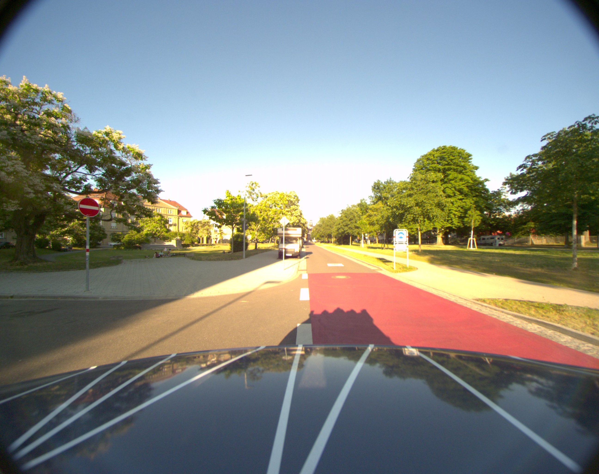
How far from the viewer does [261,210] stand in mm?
30442

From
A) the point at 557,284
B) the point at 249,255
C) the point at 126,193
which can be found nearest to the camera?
the point at 557,284

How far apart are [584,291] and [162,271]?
16314mm

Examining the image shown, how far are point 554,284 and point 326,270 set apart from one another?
8.84m

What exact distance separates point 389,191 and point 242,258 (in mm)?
64175

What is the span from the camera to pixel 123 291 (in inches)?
281

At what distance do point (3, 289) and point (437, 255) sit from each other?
23.8 m

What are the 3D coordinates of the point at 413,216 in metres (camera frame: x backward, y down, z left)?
(-19.92, -2.15, -10.64)

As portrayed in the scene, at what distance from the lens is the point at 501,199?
2278 inches

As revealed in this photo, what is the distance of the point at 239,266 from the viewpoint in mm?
13088

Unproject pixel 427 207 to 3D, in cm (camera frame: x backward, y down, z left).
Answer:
(-1696, -258, -1023)

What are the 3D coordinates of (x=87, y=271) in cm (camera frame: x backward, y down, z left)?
(-1070, 163, 1087)

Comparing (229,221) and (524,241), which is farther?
(524,241)

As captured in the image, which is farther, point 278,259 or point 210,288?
point 278,259

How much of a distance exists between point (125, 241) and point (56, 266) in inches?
1958

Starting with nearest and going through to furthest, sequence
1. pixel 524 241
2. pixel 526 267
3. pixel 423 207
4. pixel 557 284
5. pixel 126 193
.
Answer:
1. pixel 557 284
2. pixel 526 267
3. pixel 126 193
4. pixel 423 207
5. pixel 524 241

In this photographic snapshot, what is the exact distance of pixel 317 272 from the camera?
37.7 ft

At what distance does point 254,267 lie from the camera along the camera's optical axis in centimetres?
1294

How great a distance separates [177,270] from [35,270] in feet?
21.5

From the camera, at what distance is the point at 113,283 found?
8248 mm

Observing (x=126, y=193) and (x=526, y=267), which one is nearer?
(x=526, y=267)

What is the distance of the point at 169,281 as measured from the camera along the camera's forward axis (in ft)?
28.8

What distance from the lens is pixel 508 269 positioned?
9738 mm
